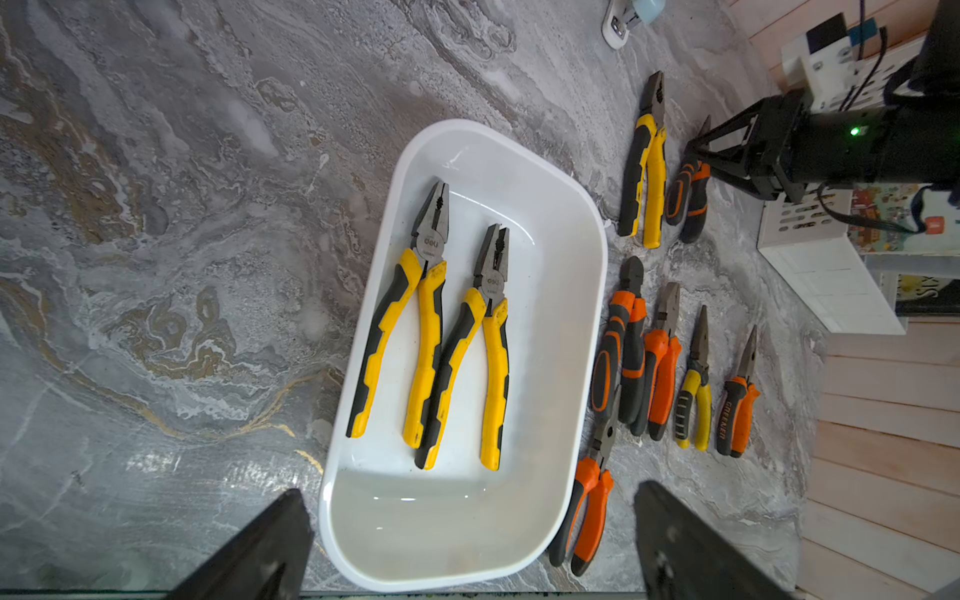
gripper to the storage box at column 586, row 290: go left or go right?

right

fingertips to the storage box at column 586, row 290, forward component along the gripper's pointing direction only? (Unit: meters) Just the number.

0.167

